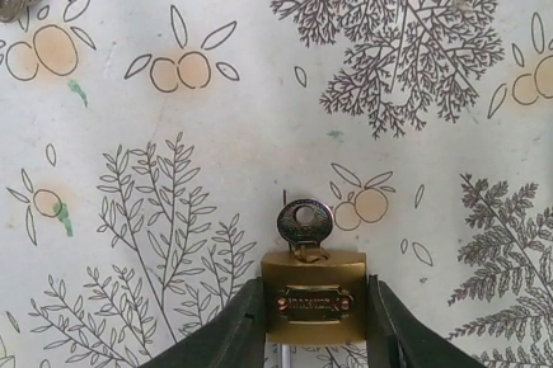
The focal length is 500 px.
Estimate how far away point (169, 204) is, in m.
0.144
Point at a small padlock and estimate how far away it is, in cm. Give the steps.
Pixel: (315, 287)
Opposite edges: (314, 201), (314, 344)
Apparent span = 344 − 201 = 143 px
Physical span ≈ 4.2 cm
Distance = focal length × physical span / apparent span = 500 × 4.2 / 143 = 14.7 cm
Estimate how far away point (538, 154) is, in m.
0.140
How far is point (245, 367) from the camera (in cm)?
10.5
